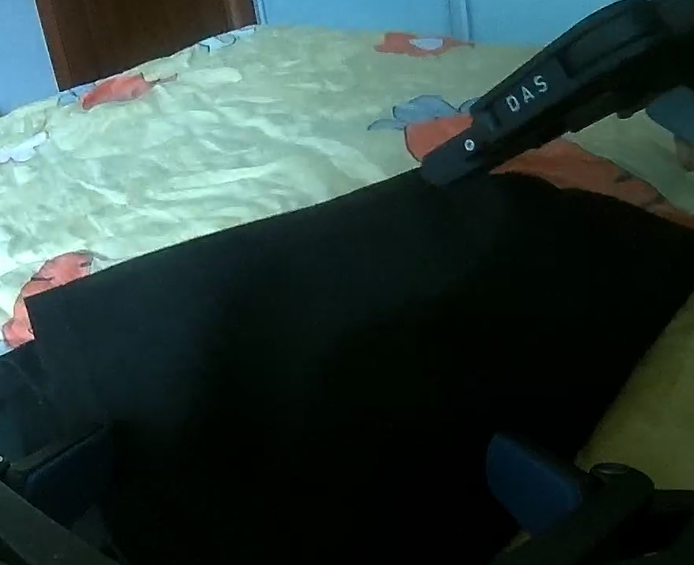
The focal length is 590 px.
<question>What is the Euclidean distance between the surface at 647,38 and the surface at 48,139 (centimetres)?</question>
<answer>48.2 cm</answer>
<question>Quick one: depth of the surface at 48,139 (centimetres)?</question>
<answer>47.4 cm</answer>
<question>The surface at 46,24 nearer to the lens than the surface at 345,89?</question>
<answer>no</answer>
<question>Can you estimate how far the surface at 32,200 is from the surface at 607,502 (centimetres)?</question>
<answer>39.6 cm</answer>
<question>Estimate the camera's range to the surface at 32,200. (Unit: centimetres)</question>
<answer>36.8 cm</answer>
